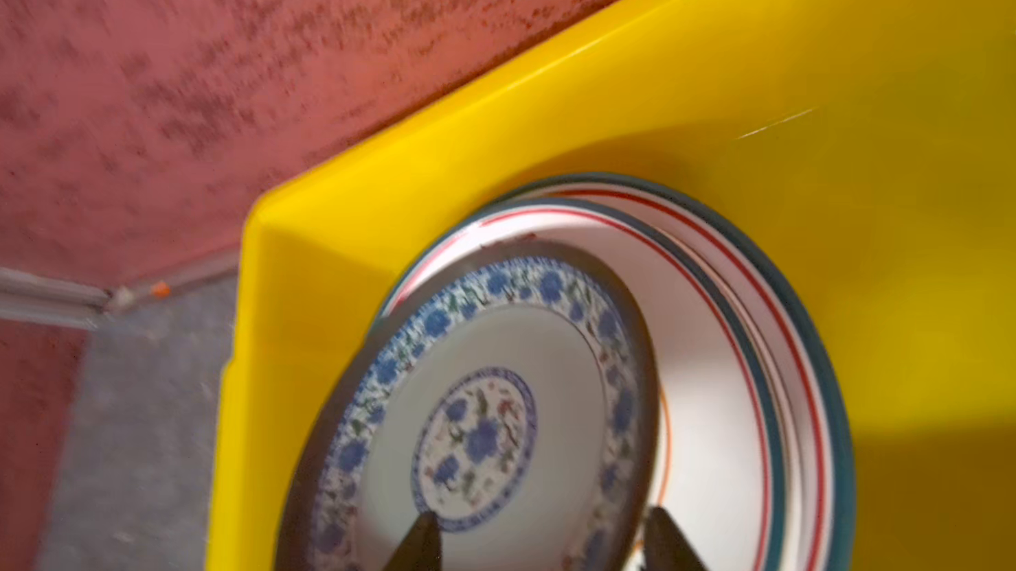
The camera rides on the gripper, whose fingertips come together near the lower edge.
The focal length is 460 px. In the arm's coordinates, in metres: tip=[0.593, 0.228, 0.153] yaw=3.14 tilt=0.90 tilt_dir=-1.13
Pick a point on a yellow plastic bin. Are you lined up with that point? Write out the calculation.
Yellow plastic bin: pixel (911, 77)
Going straight down, the gripper lands at: (604, 518)
Offset right in the picture ≈ 0.114 m
Offset up in the picture ≈ 0.157 m
Picture right, in the arm's axes = (cos(yaw), sin(yaw)) = (cos(3.14), sin(3.14)) = (-1.000, 0.002)
Picture up, in the arm's axes = (-sin(yaw), cos(yaw)) = (-0.002, -1.000)
Move = offset right × picture right + offset up × picture up = 0.114 × (-1.000, 0.002) + 0.157 × (-0.002, -1.000) = (-0.114, -0.157) m
Goal = tip + move = (0.593, 0.228) + (-0.114, -0.157) = (0.479, 0.071) m
Length of the move = √((-0.114)² + (-0.157)²) = 0.194 m
Lined up (within 0.02 m)? 0.194 ≥ 0.02, so no
